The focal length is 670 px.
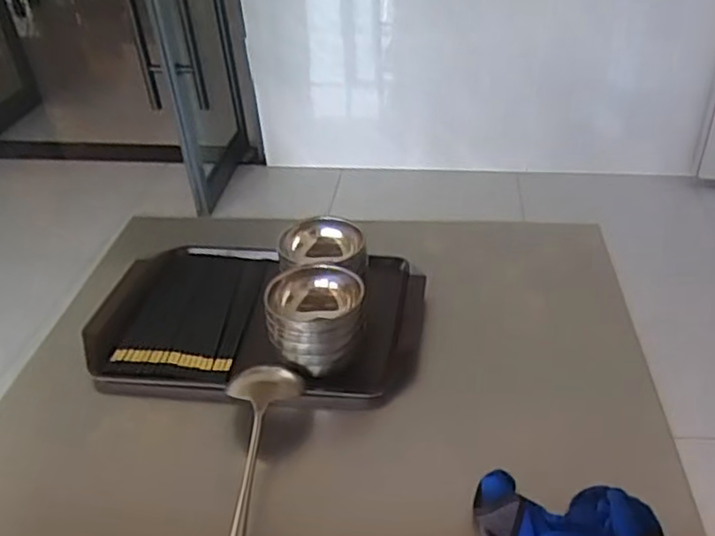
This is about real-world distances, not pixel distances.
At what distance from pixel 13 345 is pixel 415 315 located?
1.563 meters

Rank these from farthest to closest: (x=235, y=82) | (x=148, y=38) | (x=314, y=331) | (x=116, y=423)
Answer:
1. (x=235, y=82)
2. (x=148, y=38)
3. (x=116, y=423)
4. (x=314, y=331)

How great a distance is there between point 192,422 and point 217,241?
1.045 ft

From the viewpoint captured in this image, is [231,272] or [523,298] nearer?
[523,298]

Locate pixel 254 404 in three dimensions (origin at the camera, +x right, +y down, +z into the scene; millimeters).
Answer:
(-110, 152, 757)

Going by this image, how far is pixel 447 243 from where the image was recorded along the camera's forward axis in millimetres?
1053

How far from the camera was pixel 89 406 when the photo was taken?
0.859 meters

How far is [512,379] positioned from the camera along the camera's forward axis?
0.860 m

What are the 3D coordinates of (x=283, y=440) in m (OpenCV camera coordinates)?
(-0.084, 0.202, 0.795)

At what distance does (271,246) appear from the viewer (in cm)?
106.7

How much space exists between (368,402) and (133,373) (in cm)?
28.9

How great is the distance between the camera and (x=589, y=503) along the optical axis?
637 millimetres

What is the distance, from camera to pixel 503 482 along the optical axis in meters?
0.678

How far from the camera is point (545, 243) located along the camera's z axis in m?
1.051

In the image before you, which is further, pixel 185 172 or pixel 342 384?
pixel 185 172

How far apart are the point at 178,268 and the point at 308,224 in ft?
0.808

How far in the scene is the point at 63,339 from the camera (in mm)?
911

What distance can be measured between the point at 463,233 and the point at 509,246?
0.253 ft

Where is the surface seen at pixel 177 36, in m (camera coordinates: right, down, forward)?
(-0.559, -0.731, 2.297)

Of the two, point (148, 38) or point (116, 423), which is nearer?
point (116, 423)

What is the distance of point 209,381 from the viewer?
849 millimetres

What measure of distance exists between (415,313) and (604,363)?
0.268 meters

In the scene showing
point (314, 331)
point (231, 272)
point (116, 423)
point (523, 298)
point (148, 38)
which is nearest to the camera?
point (314, 331)
